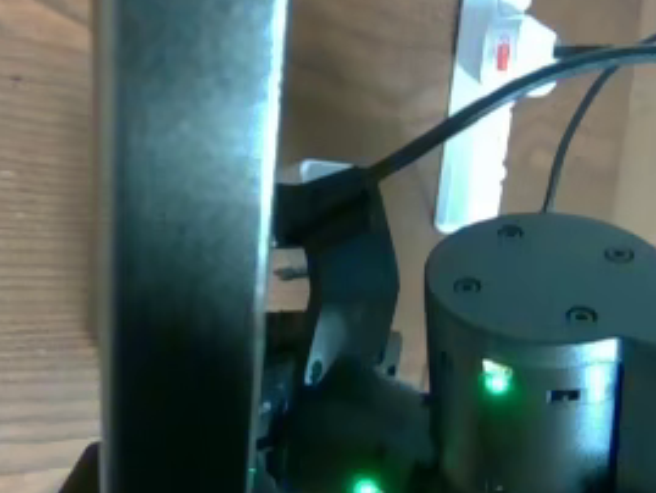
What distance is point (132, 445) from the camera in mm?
59

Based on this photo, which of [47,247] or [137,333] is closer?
[137,333]

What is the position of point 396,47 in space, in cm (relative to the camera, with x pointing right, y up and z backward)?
(4.1, 12.6, -51.4)

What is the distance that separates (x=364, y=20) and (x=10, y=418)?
1.001 ft

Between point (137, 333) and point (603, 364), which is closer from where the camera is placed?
point (137, 333)

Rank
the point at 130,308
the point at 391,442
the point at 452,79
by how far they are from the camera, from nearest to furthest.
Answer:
the point at 130,308 → the point at 391,442 → the point at 452,79

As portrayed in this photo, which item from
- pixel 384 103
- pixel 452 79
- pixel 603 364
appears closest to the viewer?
pixel 603 364

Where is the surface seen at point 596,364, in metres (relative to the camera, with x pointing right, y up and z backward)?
(0.059, -0.026, -0.195)

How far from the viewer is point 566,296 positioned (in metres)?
0.209

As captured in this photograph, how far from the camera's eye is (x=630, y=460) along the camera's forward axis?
20.6 centimetres

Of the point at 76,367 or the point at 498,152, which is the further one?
the point at 498,152

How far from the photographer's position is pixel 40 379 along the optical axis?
0.313 metres

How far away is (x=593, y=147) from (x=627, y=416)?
717mm

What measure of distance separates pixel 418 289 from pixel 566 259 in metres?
0.365

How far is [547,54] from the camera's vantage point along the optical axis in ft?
1.858

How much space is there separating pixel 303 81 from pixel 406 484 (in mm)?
244

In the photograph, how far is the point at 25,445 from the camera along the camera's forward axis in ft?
1.023

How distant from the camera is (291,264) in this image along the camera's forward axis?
284 mm

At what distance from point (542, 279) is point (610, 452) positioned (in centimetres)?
4.4

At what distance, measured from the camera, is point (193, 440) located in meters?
0.060

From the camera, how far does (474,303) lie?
8.20 inches

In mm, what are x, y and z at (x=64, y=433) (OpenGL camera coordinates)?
(-112, -80, -328)
